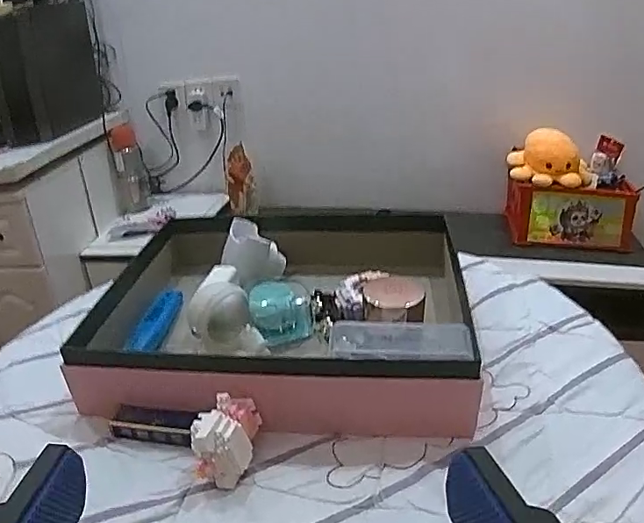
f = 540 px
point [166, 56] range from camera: 4.7ft
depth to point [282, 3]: 4.4ft
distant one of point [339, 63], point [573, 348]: point [339, 63]
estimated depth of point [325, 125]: 4.8ft
